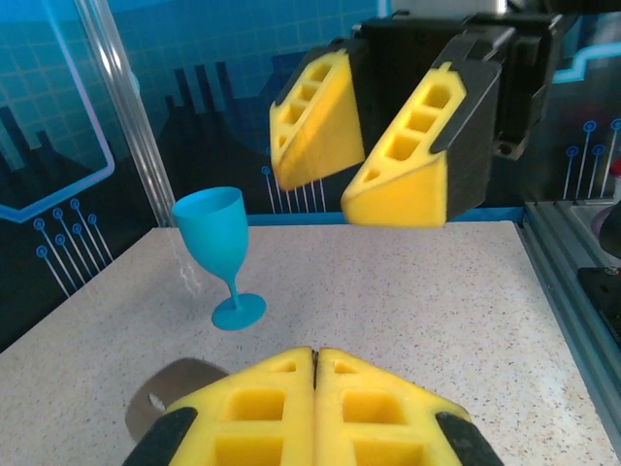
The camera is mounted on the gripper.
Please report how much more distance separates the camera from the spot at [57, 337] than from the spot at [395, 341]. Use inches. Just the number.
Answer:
4
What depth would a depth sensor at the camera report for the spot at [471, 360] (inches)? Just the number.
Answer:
15
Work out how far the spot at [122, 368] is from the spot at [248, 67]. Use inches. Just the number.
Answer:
20
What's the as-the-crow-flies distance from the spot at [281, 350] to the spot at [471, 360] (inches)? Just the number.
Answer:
8
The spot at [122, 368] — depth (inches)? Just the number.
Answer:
18
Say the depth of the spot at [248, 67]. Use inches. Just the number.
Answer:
26
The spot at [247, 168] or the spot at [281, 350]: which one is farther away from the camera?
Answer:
spot at [247, 168]
